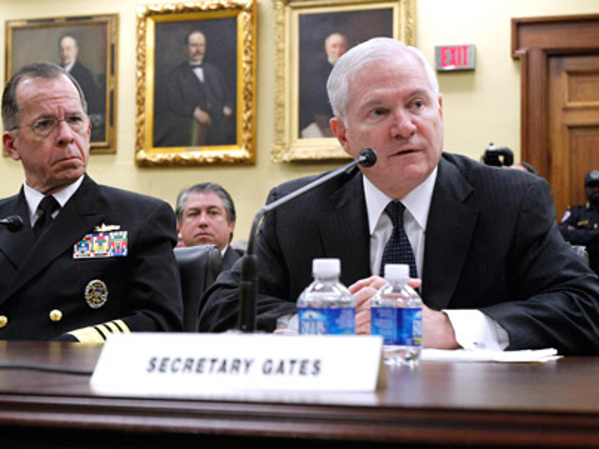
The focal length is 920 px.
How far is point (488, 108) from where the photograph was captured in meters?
7.16

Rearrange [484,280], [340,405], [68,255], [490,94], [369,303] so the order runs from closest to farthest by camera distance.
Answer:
[340,405]
[369,303]
[484,280]
[68,255]
[490,94]

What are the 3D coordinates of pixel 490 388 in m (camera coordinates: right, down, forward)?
(0.23, 0.20, 1.11)

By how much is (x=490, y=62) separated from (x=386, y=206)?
5244mm

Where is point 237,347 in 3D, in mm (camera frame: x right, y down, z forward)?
(-75, 151, 1129)

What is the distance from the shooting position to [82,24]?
7824 mm

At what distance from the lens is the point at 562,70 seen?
7.15 m

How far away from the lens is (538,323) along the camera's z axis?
190cm

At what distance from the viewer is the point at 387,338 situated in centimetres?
157

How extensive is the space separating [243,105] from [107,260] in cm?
500

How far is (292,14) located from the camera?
7.38 m

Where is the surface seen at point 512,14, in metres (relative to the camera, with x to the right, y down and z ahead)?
(1.64, -1.62, 7.15)

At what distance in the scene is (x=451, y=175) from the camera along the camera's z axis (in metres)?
2.24

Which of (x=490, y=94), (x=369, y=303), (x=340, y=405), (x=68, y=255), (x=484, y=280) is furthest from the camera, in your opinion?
(x=490, y=94)

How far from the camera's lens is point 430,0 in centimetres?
724

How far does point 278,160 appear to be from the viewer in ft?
24.1

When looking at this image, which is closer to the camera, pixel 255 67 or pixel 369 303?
pixel 369 303

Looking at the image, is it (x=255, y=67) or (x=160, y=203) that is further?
(x=255, y=67)

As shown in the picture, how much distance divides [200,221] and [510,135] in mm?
3217

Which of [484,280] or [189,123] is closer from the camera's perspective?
[484,280]

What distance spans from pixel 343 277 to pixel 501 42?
541 cm

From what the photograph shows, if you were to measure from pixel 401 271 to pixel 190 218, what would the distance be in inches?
137

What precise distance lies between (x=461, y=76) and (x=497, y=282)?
529 cm
